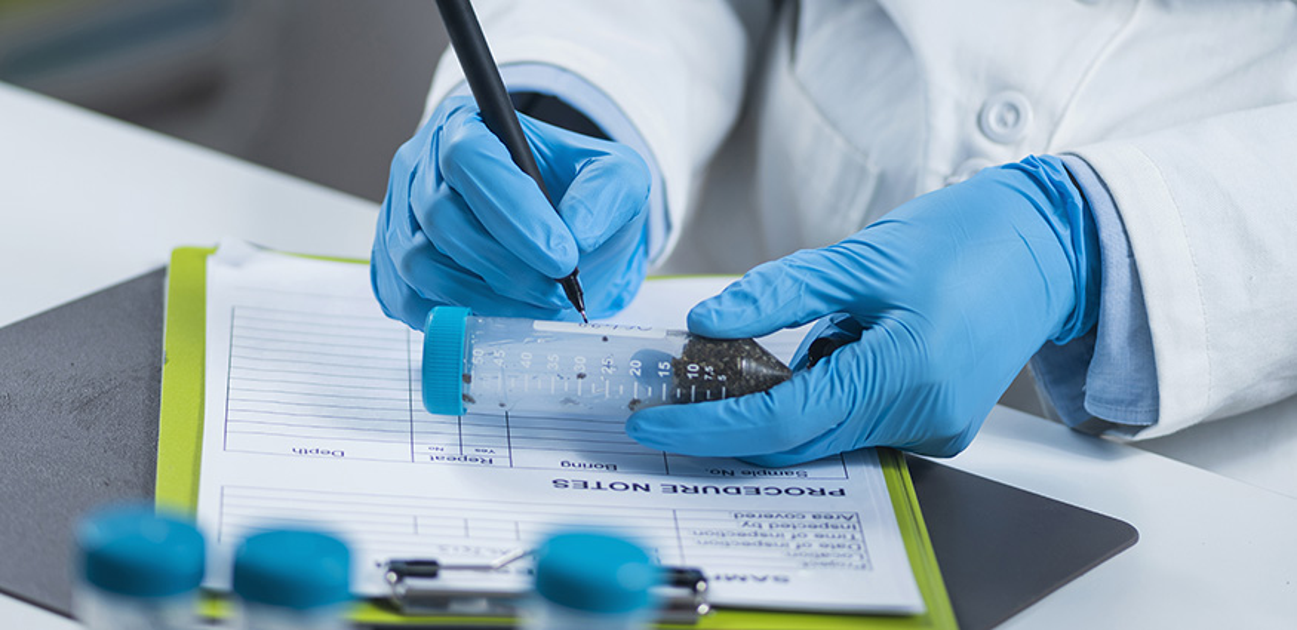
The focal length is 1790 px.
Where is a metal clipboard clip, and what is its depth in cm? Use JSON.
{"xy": [494, 602], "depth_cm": 49.0}
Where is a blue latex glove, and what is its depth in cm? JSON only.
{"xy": [903, 322], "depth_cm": 57.8}
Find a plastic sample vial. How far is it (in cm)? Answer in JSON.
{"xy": [580, 366], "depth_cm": 57.7}
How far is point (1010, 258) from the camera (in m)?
0.61
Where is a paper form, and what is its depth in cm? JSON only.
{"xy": [495, 472], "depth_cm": 56.4}
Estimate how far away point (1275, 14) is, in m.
0.72
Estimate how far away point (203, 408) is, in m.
0.58
